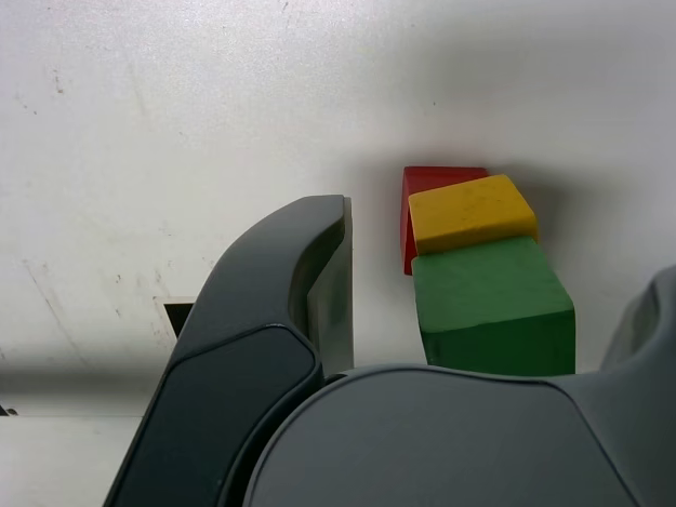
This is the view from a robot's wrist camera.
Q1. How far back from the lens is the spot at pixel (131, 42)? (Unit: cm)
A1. 18.8 centimeters

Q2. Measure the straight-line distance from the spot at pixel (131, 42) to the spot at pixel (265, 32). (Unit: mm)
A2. 62 millimeters

